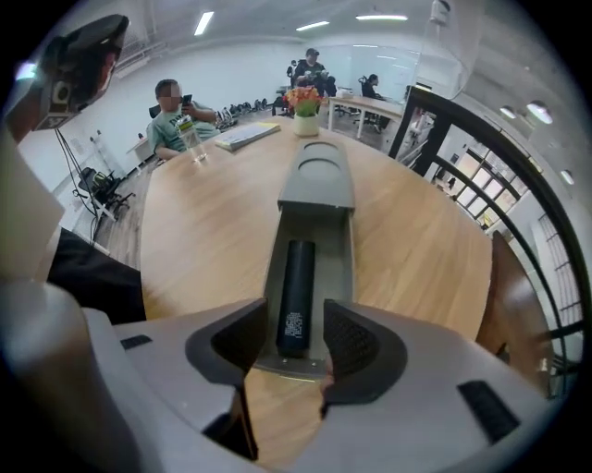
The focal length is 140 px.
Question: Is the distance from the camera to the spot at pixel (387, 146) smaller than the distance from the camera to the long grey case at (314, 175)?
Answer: no

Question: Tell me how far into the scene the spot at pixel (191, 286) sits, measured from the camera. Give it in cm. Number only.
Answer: 20.3

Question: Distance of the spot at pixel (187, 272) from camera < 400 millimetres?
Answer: yes

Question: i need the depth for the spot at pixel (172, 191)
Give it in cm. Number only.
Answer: 36.3

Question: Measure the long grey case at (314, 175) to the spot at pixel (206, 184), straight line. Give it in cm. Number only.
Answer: 32.7

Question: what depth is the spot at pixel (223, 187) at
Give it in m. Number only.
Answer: 0.341

